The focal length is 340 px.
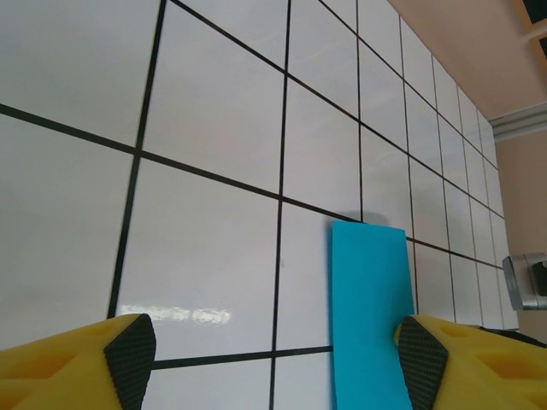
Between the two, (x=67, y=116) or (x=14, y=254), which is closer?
(x=14, y=254)

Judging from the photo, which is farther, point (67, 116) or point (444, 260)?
point (444, 260)

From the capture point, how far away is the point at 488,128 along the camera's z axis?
0.67 metres

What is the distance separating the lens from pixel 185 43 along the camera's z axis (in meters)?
0.20

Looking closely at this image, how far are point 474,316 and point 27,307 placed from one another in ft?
1.65

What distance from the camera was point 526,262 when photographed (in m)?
0.25

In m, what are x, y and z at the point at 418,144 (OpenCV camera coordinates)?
(0.180, -0.076, 0.413)

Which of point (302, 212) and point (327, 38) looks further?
point (327, 38)

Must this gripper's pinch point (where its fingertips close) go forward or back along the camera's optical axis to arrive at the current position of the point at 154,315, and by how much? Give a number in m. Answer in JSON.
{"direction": "forward", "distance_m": 0.067}

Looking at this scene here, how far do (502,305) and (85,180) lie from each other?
634 mm

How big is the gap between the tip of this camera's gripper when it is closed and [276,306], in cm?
12.4

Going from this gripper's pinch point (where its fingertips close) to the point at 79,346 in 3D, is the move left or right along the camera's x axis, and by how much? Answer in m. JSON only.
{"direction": "left", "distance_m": 0.043}

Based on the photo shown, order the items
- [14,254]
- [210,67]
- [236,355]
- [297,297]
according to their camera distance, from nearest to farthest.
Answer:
[14,254] < [236,355] < [210,67] < [297,297]

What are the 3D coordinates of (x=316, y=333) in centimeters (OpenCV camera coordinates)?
(3.1, 8.9, 23.6)

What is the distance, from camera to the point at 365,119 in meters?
0.33

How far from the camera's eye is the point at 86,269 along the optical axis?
14.4cm

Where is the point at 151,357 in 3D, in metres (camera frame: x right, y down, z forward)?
(-0.034, 0.042, 0.094)

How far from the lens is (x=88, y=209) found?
0.488 ft

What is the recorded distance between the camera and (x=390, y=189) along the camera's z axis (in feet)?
1.13

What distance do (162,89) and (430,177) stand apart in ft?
1.16

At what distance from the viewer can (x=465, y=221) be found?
0.49 meters

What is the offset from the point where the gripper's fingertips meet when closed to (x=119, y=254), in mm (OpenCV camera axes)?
(-72, -12, 61)

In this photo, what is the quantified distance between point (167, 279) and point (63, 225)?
5.3 cm

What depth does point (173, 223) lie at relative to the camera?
0.577 feet

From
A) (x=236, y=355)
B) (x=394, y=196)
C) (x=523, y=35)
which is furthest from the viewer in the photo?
(x=523, y=35)

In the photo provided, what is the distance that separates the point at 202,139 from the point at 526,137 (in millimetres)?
784

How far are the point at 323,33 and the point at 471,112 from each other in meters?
0.43
